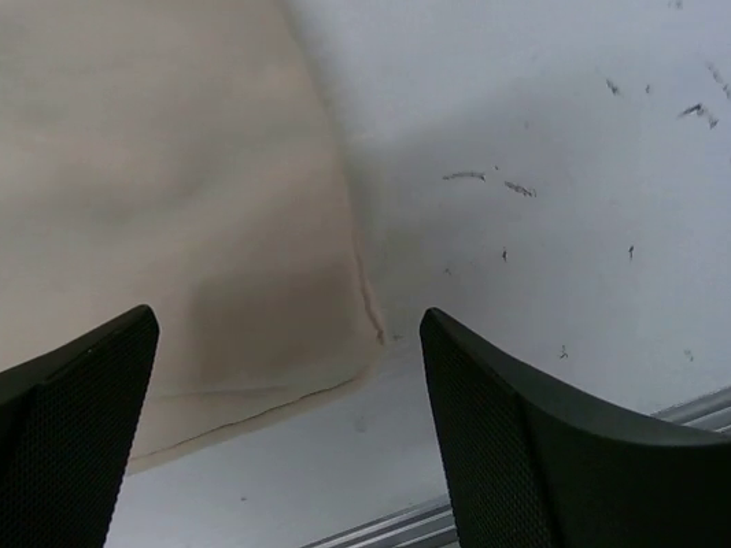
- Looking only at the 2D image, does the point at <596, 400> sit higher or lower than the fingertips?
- The point at <596, 400> is lower in the 2D image.
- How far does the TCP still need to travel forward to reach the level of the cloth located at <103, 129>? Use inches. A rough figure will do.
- Looks like 3 in.
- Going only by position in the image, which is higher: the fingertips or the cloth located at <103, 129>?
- The cloth located at <103, 129> is higher in the image.
